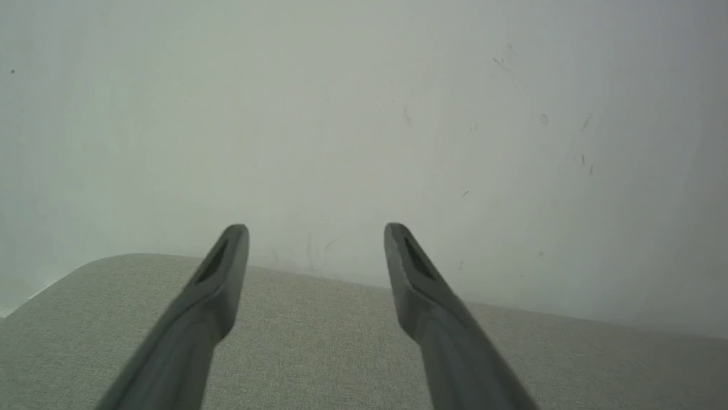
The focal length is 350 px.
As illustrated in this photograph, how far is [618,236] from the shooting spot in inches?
24.06

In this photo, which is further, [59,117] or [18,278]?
[18,278]

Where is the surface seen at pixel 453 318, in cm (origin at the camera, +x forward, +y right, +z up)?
(7.6, 1.8, -2.3)

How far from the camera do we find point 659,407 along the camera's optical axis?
0.357 meters

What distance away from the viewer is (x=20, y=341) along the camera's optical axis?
0.964 feet

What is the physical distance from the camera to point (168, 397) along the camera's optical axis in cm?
5.7

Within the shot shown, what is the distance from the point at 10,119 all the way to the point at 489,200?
2.667 ft

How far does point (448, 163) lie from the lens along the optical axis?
56.4 cm

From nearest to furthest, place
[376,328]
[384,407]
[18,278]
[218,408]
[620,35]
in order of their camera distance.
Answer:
[218,408], [384,407], [376,328], [620,35], [18,278]

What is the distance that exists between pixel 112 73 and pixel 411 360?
58.4cm

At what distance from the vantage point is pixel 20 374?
0.259m

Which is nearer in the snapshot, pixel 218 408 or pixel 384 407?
pixel 218 408

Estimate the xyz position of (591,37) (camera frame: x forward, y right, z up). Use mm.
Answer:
(502, 318, 235)

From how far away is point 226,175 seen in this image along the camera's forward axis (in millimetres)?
565

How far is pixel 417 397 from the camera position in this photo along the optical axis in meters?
0.309

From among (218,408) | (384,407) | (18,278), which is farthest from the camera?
(18,278)

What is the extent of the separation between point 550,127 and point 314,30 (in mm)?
377

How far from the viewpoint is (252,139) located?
54.5 centimetres

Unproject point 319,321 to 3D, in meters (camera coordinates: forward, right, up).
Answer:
(0.385, -0.049, -0.126)

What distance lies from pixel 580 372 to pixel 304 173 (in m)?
0.427

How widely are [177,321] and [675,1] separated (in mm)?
696

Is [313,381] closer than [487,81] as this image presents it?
Yes

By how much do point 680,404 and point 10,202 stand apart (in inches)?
39.40
